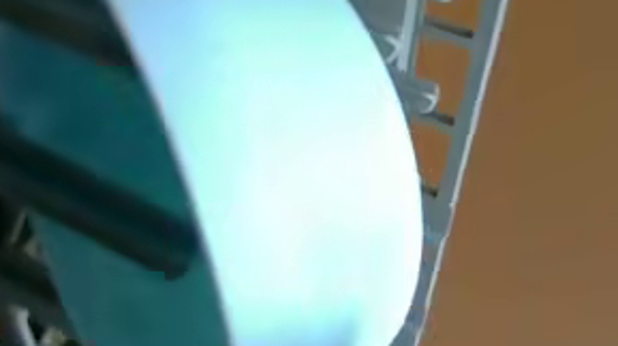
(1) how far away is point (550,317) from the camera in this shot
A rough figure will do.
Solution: 0.66 m.
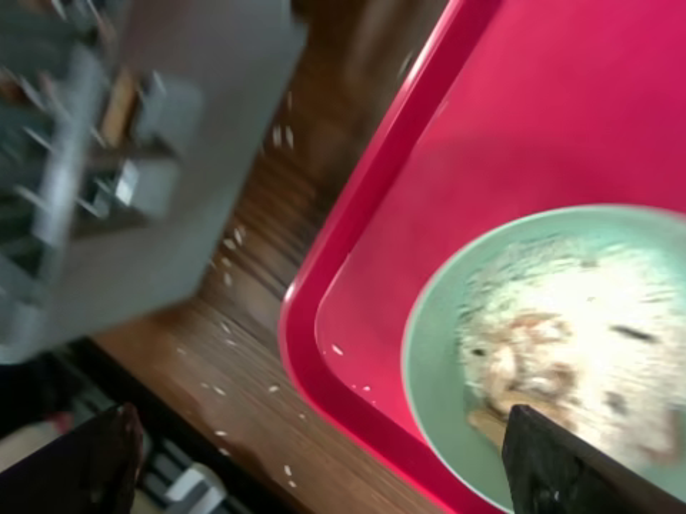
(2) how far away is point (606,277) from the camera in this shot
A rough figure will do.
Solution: 0.18 m.
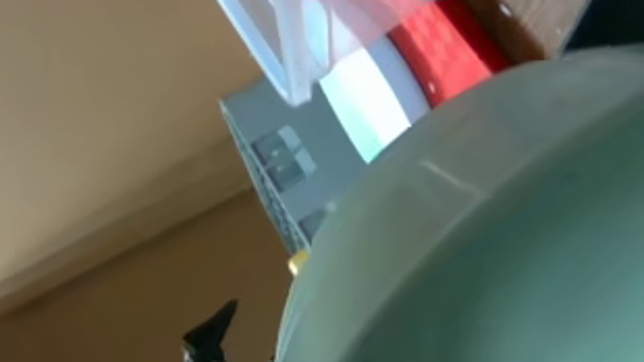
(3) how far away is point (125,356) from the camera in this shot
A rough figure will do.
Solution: 1.24 m.
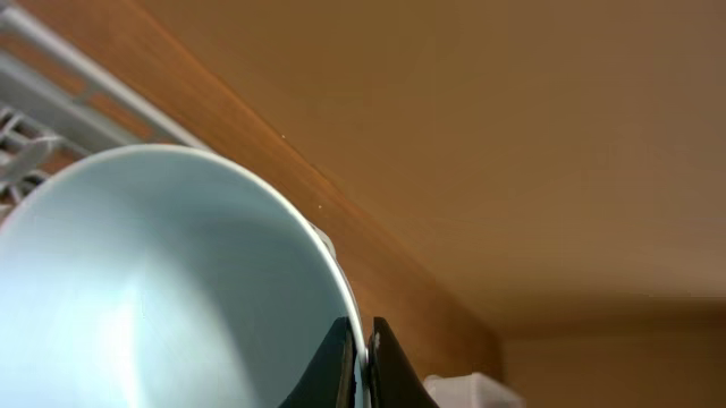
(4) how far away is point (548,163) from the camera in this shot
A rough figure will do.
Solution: 0.54 m.
